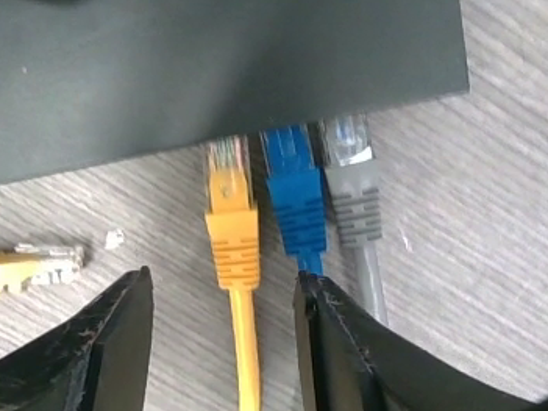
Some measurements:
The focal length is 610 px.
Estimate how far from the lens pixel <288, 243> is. 15.4 centimetres
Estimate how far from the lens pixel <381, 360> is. 9.1 centimetres
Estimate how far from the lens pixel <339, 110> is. 14.0 centimetres
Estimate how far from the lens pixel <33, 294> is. 17.0 centimetres
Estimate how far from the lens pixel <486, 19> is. 16.1 centimetres
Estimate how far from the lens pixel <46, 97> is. 13.5 centimetres
